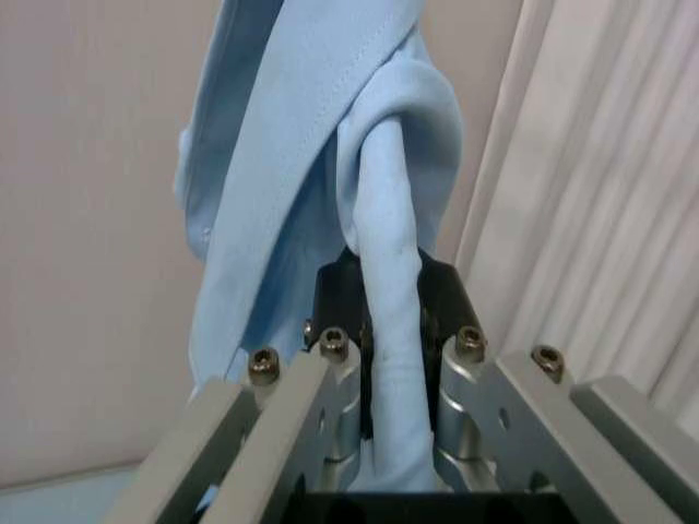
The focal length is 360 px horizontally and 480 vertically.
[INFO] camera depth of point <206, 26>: 42.6 cm
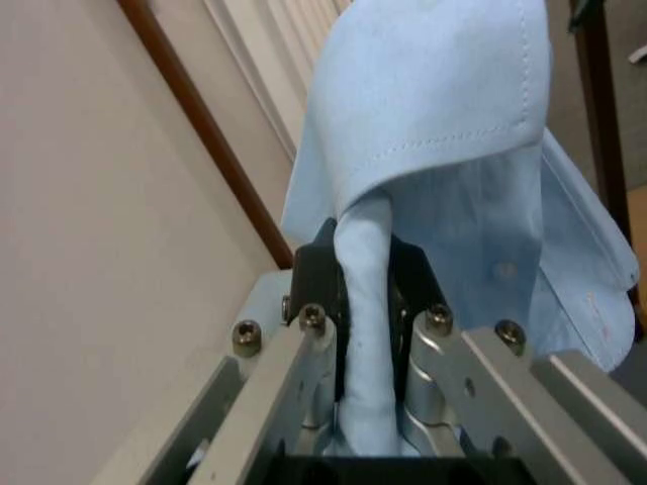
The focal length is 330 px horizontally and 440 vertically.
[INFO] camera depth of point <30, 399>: 43.0 cm
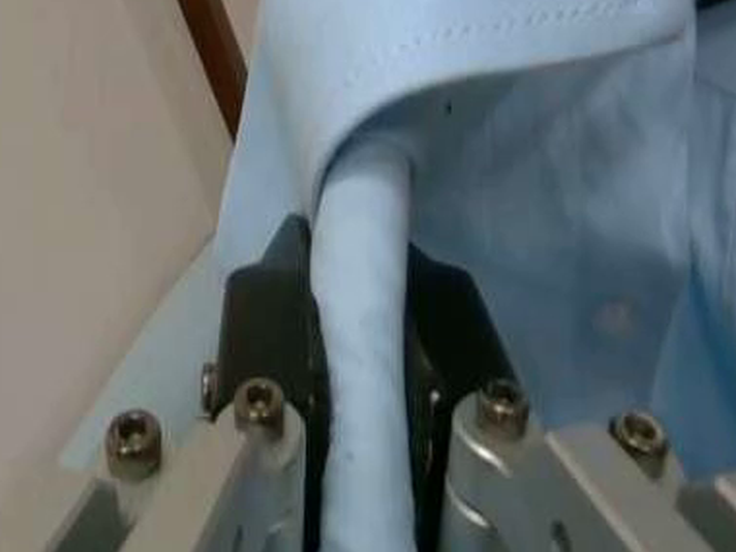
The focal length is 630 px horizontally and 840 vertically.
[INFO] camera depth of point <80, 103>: 63.7 cm
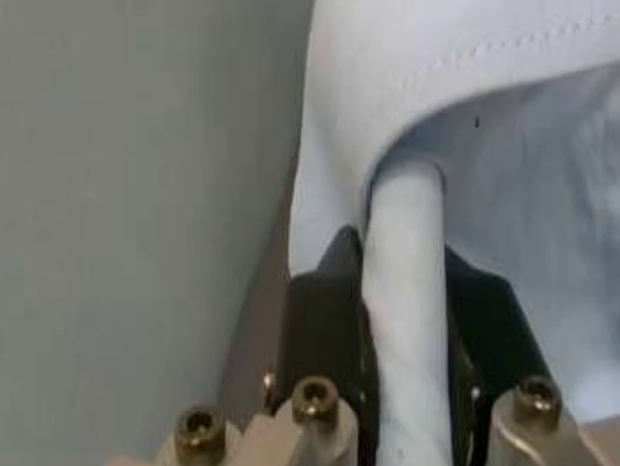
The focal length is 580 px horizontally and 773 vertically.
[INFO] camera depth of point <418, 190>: 12.5 cm
